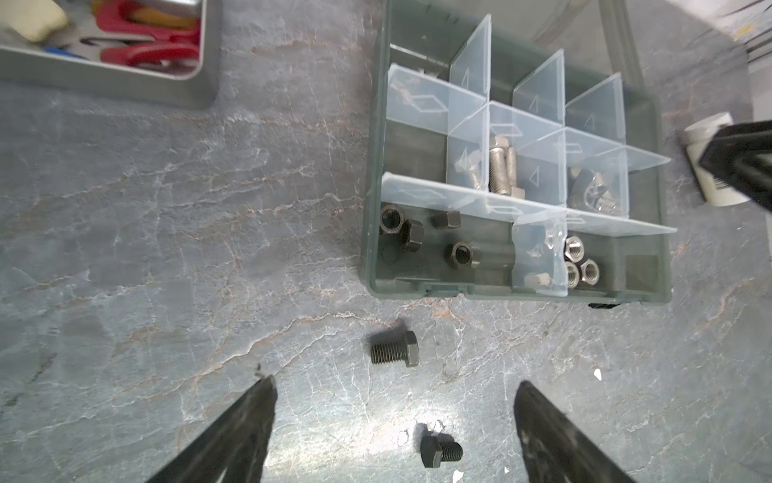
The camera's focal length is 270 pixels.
Compute the distance from the fingertips to the black bolt located at <395, 351>.
10.1 centimeters away.
